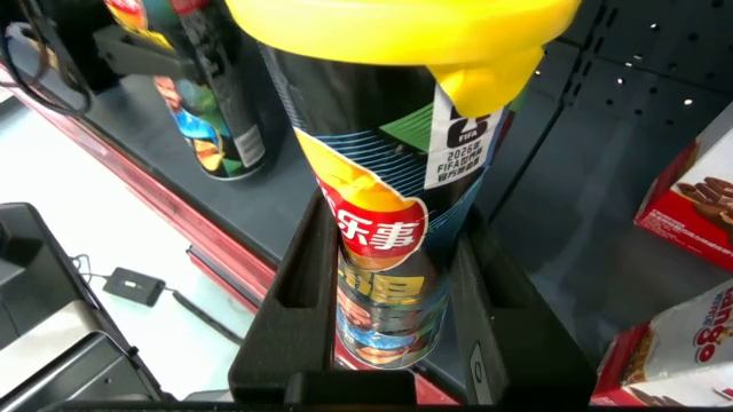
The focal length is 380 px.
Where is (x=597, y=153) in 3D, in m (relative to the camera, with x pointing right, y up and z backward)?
(0.196, 0.043, -0.312)

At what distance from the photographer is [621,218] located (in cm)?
28.2

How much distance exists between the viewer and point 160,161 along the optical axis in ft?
1.244

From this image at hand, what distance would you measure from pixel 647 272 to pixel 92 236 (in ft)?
5.628

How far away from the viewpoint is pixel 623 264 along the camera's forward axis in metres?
0.265

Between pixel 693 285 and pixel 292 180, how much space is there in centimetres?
31.7

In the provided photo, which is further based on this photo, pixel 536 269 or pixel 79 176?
pixel 79 176

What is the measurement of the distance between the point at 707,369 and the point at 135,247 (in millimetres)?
1571

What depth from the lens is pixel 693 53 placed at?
0.260 m

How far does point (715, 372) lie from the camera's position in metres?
0.127

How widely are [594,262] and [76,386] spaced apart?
48.0cm

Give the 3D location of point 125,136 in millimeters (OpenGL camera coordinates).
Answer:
(-259, 74, -401)

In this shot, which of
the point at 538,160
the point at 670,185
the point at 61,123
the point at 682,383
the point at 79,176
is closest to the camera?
the point at 682,383

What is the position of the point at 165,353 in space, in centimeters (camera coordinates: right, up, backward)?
(-62.7, -46.6, -116.8)

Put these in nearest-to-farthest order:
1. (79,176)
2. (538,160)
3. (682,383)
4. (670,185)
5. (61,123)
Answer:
1. (682,383)
2. (670,185)
3. (538,160)
4. (61,123)
5. (79,176)

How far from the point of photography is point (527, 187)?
0.310m

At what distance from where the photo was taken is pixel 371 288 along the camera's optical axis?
114mm

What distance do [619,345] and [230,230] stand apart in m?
0.294

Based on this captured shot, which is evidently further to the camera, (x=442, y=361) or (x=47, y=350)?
(x=47, y=350)

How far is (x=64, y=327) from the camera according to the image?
374 mm

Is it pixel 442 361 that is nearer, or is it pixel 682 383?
pixel 682 383

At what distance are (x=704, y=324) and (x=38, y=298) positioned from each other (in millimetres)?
553

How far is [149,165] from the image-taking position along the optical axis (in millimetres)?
376
